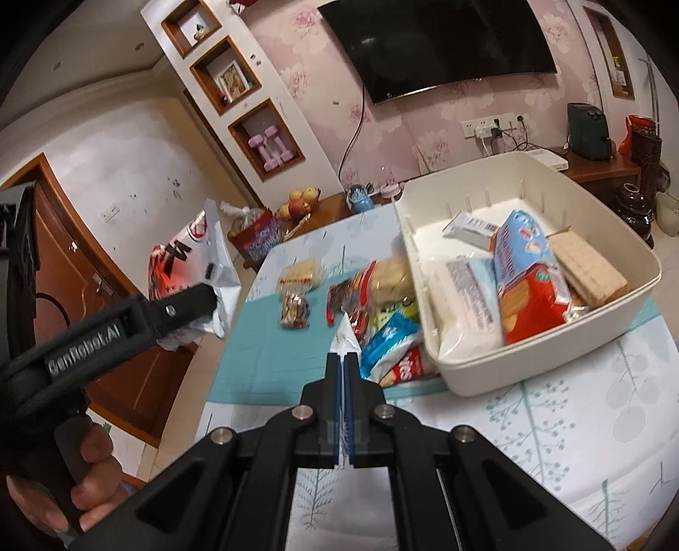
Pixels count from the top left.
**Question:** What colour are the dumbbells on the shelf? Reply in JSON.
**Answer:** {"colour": "pink"}

**Question:** Say the depth of the blue-and-red biscuit bag seen at (x=528, y=279). No need to be exact.
**Answer:** From the lens, the blue-and-red biscuit bag seen at (x=528, y=279) is about 17 cm away.

**Question:** Camera-to-point (x=475, y=249) range? No need to be exact.
**Answer:** The range from the camera to point (x=475, y=249) is 33 cm.

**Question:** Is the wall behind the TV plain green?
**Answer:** No, the wall behind the TV is pink with a floral pattern.

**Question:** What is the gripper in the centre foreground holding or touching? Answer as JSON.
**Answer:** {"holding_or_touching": "a white packet"}

**Question:** Which is the more distant of the red-lettered packet seen at (x=403, y=368) and the small white pack seen at (x=471, y=226)?
**Answer:** Of the pair the red-lettered packet seen at (x=403, y=368) and the small white pack seen at (x=471, y=226), the one farther out is the small white pack.

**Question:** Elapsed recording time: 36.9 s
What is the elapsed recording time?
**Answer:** The elapsed recording time is 36.9 s.

